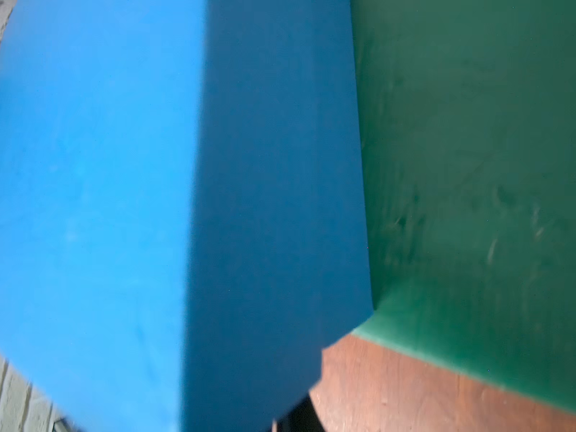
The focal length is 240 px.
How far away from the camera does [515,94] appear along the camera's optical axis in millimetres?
112

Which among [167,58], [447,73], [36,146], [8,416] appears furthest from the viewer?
[8,416]

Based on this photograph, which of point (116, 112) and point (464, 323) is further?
point (464, 323)

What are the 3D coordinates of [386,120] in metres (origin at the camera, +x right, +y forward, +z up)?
(0.055, 0.139, 0.050)

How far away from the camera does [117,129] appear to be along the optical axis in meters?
0.049

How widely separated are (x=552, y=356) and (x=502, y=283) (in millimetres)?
28

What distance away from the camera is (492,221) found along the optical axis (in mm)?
110

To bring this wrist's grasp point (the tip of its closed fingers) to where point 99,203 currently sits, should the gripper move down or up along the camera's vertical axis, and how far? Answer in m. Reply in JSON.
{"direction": "up", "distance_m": 0.052}

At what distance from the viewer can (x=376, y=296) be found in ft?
0.432

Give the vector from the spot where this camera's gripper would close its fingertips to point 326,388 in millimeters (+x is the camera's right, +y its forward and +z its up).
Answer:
(41, 148, -111)

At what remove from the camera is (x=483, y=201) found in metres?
0.112

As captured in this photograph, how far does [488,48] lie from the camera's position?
120 mm

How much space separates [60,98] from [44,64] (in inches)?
1.16

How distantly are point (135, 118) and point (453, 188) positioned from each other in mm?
131

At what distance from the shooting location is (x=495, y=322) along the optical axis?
4.24 inches

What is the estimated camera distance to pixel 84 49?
0.065 metres

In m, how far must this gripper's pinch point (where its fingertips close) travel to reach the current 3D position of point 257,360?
0.047

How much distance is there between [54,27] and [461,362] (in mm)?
206

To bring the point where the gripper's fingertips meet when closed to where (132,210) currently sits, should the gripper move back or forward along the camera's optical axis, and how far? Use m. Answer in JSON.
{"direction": "back", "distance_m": 0.054}

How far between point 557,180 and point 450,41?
8.0cm

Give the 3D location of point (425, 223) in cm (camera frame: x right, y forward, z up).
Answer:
(6.8, 12.3, -0.4)

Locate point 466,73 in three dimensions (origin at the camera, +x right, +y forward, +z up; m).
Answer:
(0.088, 0.122, 0.066)

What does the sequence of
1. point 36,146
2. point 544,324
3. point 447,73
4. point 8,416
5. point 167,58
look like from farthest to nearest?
point 8,416 > point 447,73 > point 544,324 > point 36,146 > point 167,58

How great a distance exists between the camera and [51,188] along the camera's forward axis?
0.207ft

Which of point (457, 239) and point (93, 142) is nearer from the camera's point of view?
point (93, 142)

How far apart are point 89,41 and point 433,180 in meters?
0.142

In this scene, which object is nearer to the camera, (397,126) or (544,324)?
(544,324)
